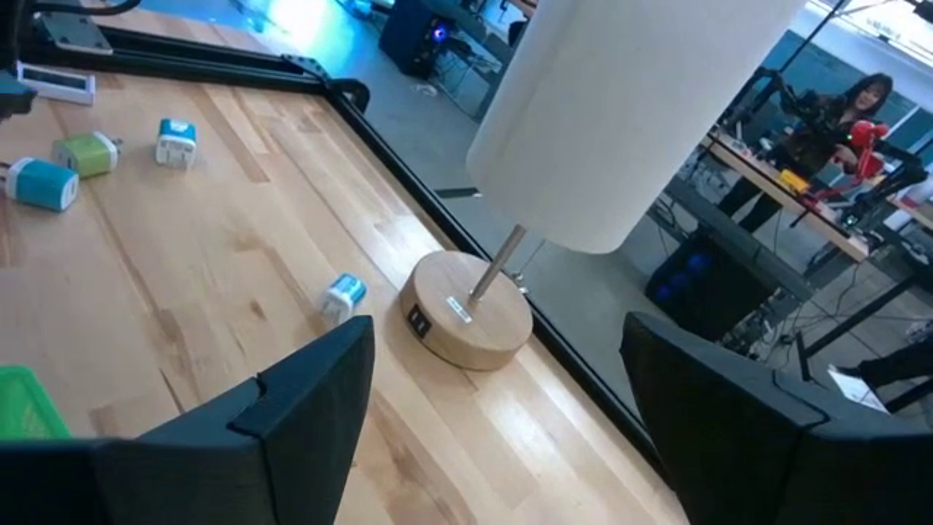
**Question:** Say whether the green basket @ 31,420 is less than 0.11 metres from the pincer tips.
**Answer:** no

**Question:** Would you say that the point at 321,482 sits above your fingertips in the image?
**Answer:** no

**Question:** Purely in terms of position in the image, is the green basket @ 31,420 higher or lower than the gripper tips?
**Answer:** lower

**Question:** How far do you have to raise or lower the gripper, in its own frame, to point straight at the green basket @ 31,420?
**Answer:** down: 0.103 metres

